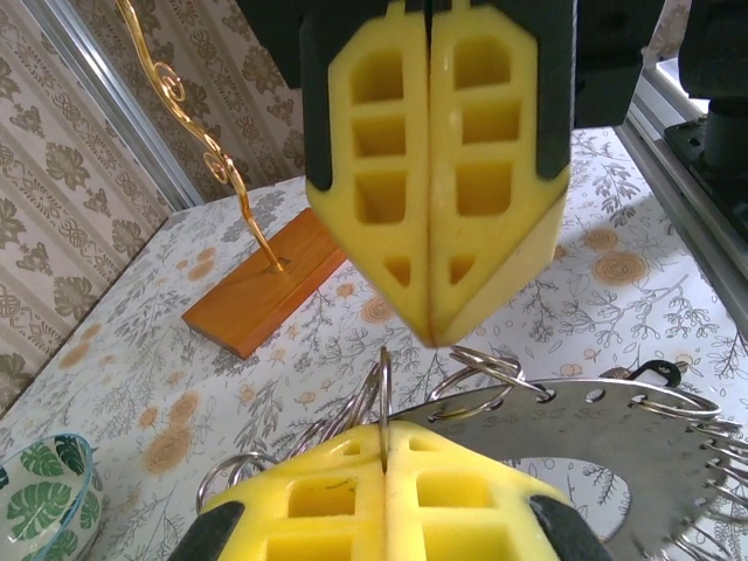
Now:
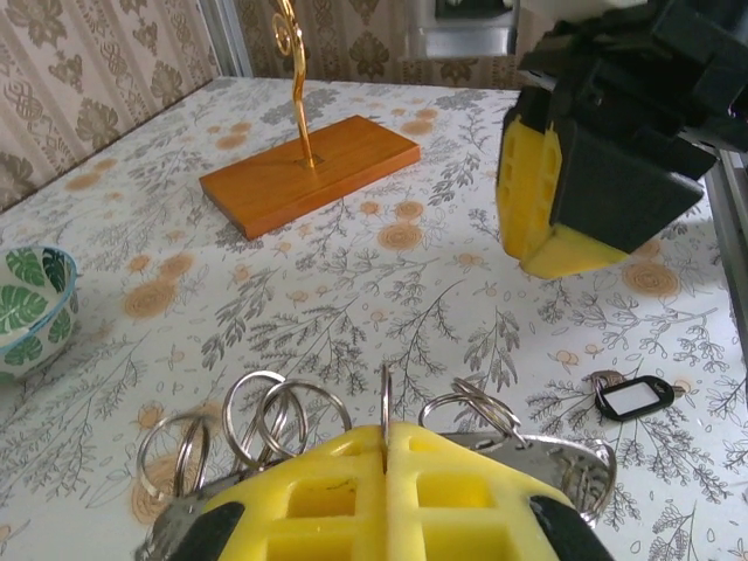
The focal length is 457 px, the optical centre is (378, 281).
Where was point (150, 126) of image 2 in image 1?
[123, 281]
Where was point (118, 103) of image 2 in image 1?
[88, 270]
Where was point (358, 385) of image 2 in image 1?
hidden
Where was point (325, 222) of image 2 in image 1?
[309, 317]
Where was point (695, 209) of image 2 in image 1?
[634, 189]
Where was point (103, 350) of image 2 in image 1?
[137, 517]
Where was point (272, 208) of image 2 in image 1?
[257, 322]
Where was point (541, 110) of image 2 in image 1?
moved
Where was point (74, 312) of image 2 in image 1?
[99, 490]
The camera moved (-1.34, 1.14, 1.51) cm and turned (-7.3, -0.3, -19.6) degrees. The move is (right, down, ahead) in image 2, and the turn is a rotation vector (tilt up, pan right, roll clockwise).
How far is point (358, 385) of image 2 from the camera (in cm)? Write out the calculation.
In image 1: hidden, so can't triangulate
Estimated depth ≈ 29.9 cm
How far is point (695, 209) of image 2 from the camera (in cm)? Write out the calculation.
In image 1: (634, 189)
Lens distortion: small
With the camera's turn undone = (634, 189) rotated by (7.3, 0.3, 19.6) degrees = (669, 223)
Disparity in x = 669 − 695 = -26 px
Pixels from centre = 669 − 378 = 291 px
Depth = (focal length × move right − pixels from centre × move ahead) ÷ disparity = (457 × (-1.34) − 291 × 1.51) ÷ (-26) = (-612.38 − 439.41) ÷ (-26) = -1051.79 ÷ (-26) = 40.5 cm
